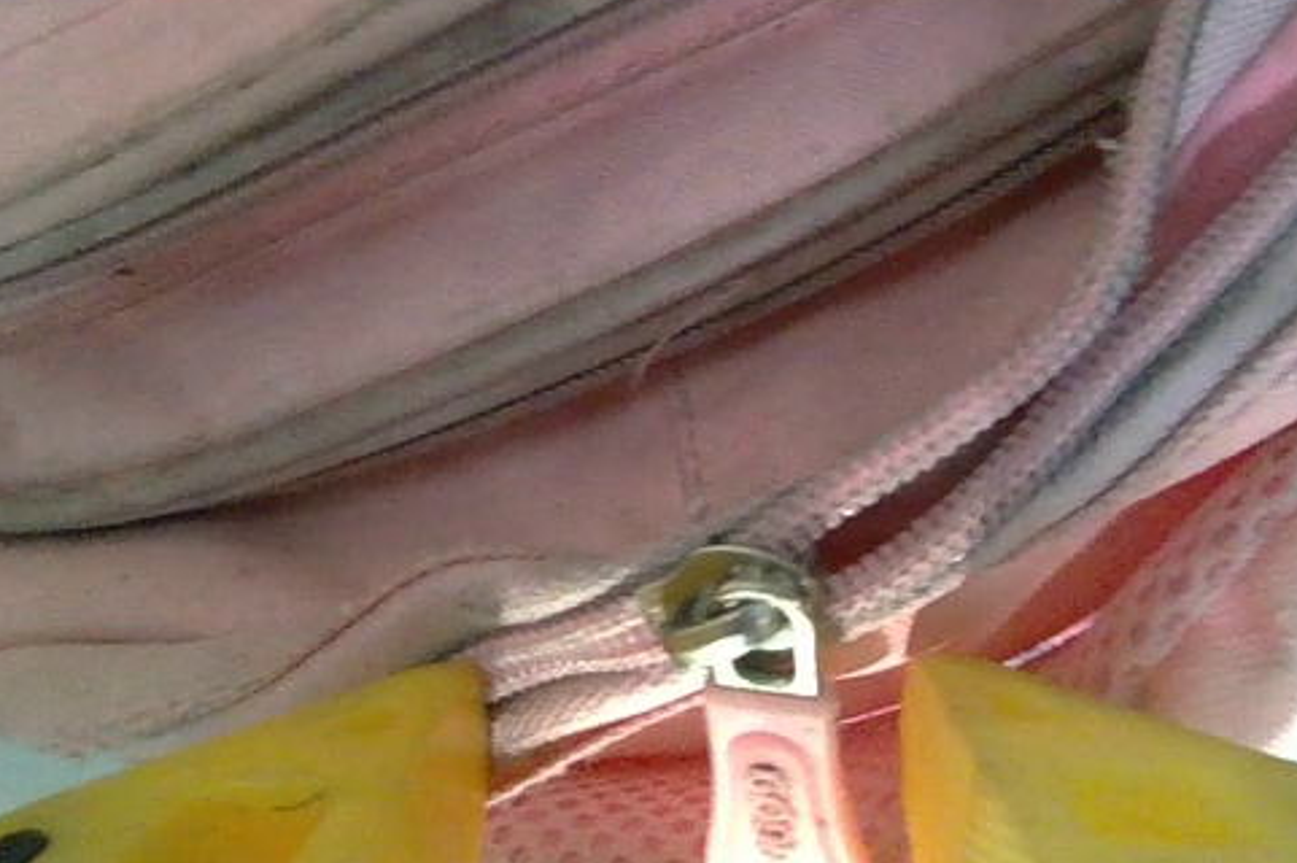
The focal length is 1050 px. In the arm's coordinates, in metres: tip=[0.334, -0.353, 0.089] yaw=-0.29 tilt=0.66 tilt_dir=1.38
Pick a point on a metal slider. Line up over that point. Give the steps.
Metal slider: pixel (742, 627)
Where the gripper would land: (692, 712)
Error right in the picture ≈ 0.005 m
Error up in the picture ≈ 0.009 m
Picture right, in the arm's axes = (cos(yaw), sin(yaw)) = (cos(-0.29), sin(-0.29)) = (0.958, -0.286)
Picture up, in the arm's axes = (-sin(yaw), cos(yaw)) = (0.286, 0.958)
Move = error right · picture right + error up · picture up = 0.005 · (0.958, -0.286) + 0.009 · (0.286, 0.958) = (0.007, 0.007) m
Goal = tip + move = (0.334, -0.353) + (0.007, 0.007) = (0.341, -0.346) m
Length of the move = √(0.007² + 0.007²) = 0.010 m
Lined up before the move (within 0.02 m)? 0.010 < 0.02, so yes
